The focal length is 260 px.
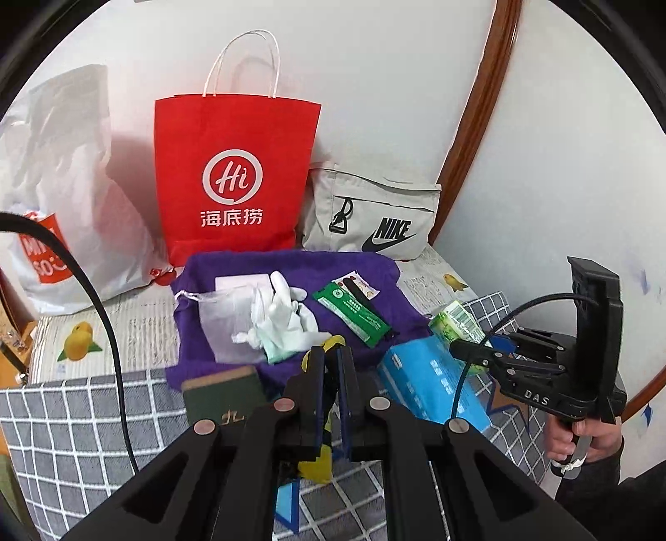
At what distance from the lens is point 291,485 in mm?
207

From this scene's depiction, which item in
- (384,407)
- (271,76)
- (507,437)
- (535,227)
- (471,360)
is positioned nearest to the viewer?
(384,407)

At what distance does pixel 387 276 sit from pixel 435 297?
0.135m

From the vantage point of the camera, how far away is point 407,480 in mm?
46

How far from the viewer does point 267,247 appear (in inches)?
16.59

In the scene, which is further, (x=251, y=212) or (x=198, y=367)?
(x=251, y=212)

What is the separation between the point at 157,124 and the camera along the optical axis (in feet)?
0.711

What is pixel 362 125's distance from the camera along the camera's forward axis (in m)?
0.477

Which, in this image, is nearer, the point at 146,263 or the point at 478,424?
the point at 478,424

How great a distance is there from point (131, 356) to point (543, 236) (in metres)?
0.871

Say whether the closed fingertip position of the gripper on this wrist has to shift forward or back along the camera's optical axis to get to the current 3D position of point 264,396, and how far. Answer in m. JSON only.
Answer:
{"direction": "forward", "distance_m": 0.087}

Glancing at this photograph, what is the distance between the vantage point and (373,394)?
88 millimetres

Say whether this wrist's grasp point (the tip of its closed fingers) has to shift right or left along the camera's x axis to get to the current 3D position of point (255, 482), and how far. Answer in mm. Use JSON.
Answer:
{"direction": "left", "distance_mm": 17}

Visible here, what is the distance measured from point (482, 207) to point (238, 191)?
65.4cm

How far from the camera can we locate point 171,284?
1.142 ft

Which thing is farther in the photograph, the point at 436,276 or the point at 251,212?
the point at 436,276

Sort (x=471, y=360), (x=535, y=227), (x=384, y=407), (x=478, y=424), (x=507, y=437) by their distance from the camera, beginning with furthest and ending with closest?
(x=535, y=227), (x=507, y=437), (x=478, y=424), (x=471, y=360), (x=384, y=407)

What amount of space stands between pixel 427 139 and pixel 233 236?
1.845 ft

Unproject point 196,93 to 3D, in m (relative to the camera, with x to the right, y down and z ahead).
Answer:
(-0.221, -0.329, 0.291)

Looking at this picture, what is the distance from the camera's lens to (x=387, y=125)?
50.0 centimetres

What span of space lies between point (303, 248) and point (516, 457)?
1.762 ft

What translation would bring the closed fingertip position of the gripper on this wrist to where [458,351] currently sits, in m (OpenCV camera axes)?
(0.117, 0.021, 0.074)

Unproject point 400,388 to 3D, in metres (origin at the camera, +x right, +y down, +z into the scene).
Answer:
(0.089, 0.122, 0.292)

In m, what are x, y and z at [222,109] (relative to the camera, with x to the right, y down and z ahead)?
(-0.133, -0.225, 0.241)

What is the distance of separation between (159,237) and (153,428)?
0.300 m

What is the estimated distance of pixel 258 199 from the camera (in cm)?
35.5

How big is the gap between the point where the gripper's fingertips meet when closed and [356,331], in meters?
0.247
